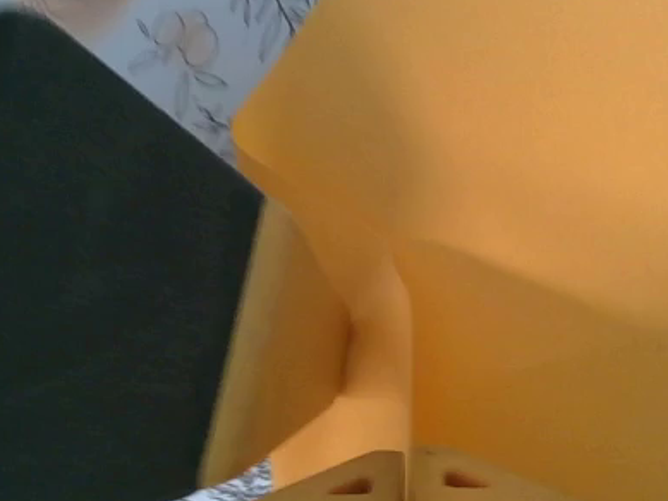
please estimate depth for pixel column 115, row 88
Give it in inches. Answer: about 3.0 inches
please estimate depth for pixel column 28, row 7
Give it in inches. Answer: about 6.8 inches
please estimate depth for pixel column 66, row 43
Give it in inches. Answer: about 2.9 inches
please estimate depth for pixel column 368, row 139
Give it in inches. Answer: about 4.8 inches
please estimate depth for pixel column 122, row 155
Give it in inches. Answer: about 3.0 inches
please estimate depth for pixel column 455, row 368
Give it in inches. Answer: about 4.2 inches
